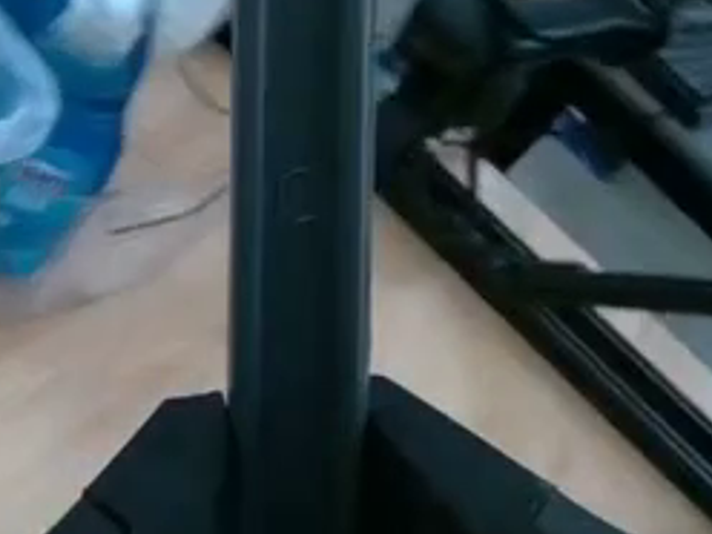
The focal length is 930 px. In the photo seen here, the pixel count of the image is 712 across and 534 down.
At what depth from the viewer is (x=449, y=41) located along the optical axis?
65.0 centimetres

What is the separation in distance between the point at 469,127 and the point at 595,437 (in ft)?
0.78

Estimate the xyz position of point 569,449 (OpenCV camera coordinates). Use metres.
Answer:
(0.140, 0.123, 0.666)

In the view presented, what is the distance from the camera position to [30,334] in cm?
43.7

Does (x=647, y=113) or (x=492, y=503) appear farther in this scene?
(x=647, y=113)

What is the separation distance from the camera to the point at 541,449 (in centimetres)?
64.7

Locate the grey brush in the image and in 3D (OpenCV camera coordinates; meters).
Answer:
(294, 156), at (-0.006, -0.010, 0.086)

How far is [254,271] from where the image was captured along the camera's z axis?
8.7 cm

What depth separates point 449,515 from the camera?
0.07m

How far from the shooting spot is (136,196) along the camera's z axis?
0.55 metres

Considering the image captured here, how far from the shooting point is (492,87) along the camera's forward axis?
0.66 m

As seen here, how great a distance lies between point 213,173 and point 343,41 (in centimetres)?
53.8

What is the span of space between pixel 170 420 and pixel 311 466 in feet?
0.05

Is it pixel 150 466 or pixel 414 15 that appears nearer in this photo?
pixel 150 466

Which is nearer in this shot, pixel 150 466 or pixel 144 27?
pixel 150 466

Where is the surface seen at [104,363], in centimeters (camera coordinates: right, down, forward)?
(-12.7, 4.9, 45.7)

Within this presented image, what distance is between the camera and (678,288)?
657 millimetres

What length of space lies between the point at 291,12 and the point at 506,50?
0.58m
